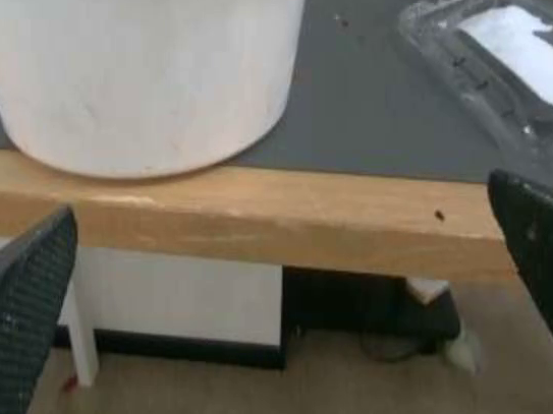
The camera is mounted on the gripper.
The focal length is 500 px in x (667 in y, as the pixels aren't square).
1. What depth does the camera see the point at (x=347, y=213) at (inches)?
9.7 inches
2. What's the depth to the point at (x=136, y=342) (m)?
1.186 metres
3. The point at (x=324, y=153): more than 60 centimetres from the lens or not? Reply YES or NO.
NO
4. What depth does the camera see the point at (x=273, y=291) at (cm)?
112.9 centimetres
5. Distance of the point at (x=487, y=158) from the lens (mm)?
289 millimetres
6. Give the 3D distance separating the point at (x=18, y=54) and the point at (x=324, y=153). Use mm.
164 millimetres
